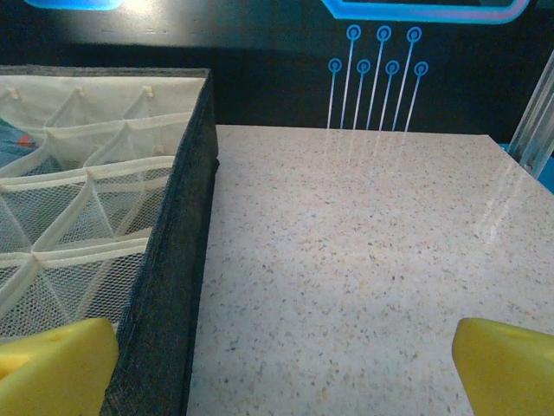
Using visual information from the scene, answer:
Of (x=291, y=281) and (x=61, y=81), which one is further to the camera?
(x=61, y=81)

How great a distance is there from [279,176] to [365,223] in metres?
0.11

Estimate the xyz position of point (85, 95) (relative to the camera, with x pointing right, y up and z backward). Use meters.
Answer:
(-0.209, 0.125, -0.364)

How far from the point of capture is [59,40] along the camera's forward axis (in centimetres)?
43.5

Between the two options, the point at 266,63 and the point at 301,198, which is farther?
the point at 266,63

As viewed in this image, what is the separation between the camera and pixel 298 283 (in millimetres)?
253

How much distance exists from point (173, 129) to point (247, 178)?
0.308ft

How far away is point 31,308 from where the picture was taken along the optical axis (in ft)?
0.72

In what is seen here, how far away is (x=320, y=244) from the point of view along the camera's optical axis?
0.943 ft

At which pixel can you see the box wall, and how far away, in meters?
(170,287), 0.160 meters

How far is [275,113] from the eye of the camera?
481 mm

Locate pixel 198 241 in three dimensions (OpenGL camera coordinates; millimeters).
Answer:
(-57, -21, -242)

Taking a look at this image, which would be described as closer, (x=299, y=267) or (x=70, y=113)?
(x=299, y=267)

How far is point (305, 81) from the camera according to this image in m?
0.45

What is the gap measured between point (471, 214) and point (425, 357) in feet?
0.59

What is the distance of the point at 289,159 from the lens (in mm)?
411

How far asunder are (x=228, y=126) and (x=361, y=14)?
0.22m

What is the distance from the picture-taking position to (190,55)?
17.38 inches
